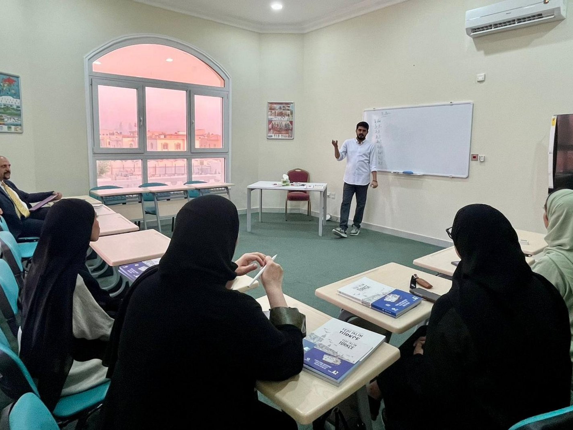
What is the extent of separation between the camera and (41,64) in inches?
192

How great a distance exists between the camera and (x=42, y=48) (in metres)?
4.86

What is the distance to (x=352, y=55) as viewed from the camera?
603 cm

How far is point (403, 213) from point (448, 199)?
72cm

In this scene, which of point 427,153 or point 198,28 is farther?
point 198,28

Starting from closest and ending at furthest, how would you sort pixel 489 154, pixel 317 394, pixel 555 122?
pixel 317 394 → pixel 555 122 → pixel 489 154

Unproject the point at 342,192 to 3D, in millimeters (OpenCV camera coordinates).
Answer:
(914, -368, 6234)

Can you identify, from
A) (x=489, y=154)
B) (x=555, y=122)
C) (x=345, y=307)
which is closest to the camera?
(x=345, y=307)

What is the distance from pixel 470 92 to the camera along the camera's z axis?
15.2ft

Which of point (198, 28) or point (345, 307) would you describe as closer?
point (345, 307)

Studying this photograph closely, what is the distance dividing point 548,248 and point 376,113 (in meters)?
4.33

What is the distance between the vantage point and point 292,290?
11.9 ft

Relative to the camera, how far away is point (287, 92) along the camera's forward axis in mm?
7028

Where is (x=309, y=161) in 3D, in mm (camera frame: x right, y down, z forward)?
(423, -985, 7102)

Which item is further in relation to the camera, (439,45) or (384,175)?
(384,175)

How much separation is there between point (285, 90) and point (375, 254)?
3.72 m

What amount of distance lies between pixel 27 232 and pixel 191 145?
3.21 meters

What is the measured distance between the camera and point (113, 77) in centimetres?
552

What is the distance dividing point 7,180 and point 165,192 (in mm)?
1995

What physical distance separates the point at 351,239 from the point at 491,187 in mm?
1897

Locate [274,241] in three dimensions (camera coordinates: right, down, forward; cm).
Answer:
(-16, 37, 536)

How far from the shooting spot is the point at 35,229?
369cm

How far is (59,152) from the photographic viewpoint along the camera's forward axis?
5.17 meters
